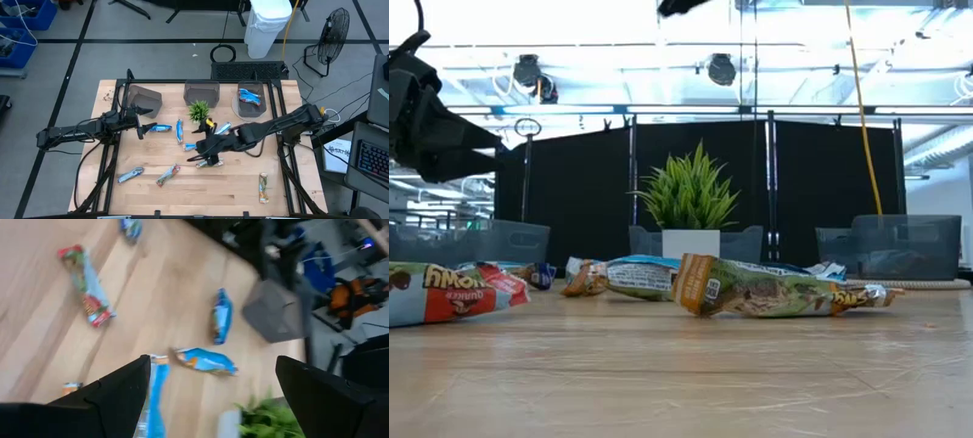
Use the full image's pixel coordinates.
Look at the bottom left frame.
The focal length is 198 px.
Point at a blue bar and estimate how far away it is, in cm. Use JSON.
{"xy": [203, 360], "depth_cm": 35.3}
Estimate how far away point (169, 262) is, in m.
0.408
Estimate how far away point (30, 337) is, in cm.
25.4
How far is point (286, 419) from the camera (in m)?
0.255
